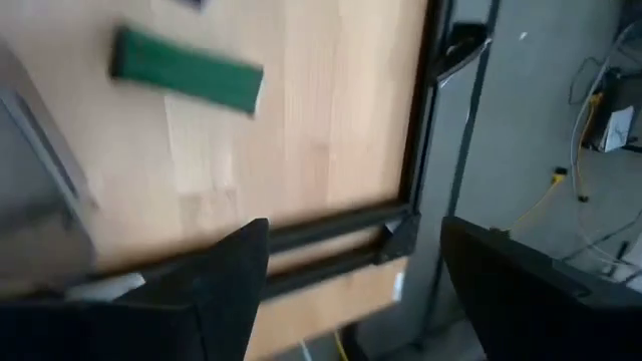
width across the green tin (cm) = 2.6
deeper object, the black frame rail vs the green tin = black frame rail
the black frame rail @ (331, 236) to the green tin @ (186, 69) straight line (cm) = 22.0
